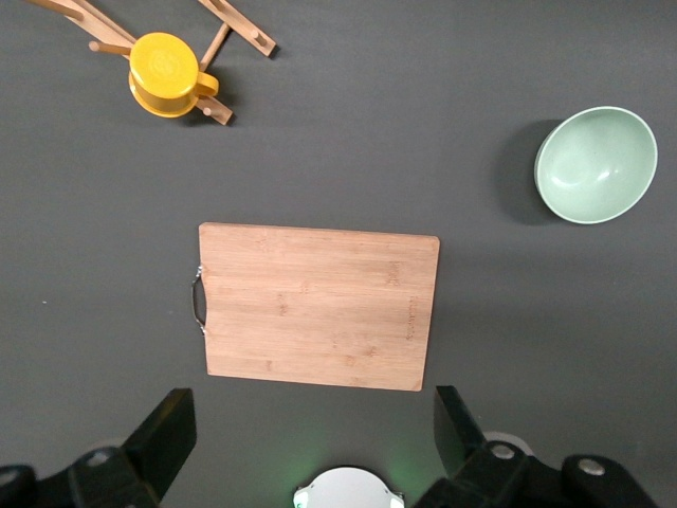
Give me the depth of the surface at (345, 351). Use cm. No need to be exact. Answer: roughly 61 cm
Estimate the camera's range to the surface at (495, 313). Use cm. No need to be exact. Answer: roughly 59 cm
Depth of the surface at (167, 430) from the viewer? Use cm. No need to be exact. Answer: roughly 13 cm
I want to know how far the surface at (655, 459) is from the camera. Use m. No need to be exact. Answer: roughly 0.64 m
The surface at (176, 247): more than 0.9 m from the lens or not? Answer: no
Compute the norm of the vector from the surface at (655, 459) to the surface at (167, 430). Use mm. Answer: roughly 797 mm
